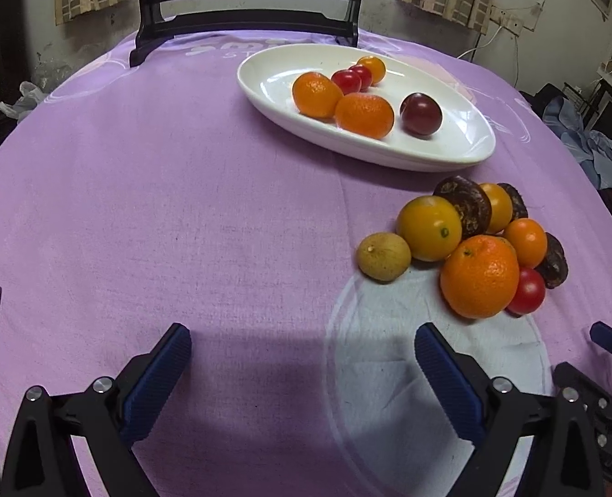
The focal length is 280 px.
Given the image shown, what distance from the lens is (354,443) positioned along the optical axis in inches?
3.87

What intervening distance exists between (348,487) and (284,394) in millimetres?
53

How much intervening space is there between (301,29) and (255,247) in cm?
40.9

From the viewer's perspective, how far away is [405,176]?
199 millimetres

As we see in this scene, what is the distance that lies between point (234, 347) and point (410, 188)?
15.8 centimetres

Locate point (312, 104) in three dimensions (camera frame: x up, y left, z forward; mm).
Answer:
(112, -5, 197)

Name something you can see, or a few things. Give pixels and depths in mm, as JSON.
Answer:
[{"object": "white oval plate", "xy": [443, 160], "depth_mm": 160}]

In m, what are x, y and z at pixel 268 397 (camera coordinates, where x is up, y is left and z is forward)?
(-0.064, 0.016, 0.107)

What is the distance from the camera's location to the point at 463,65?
17.05 inches

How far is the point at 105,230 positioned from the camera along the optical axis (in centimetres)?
14.0

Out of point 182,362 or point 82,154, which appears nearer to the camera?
point 182,362

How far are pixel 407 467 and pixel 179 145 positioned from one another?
0.817ft

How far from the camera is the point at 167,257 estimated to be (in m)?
0.138

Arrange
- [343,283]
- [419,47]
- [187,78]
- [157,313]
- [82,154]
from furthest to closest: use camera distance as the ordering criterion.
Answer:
1. [419,47]
2. [187,78]
3. [82,154]
4. [343,283]
5. [157,313]

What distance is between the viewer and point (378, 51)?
15.05 inches

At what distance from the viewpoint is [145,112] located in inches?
8.38

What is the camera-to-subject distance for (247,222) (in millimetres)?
157

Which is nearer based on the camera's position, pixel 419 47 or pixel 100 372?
pixel 100 372
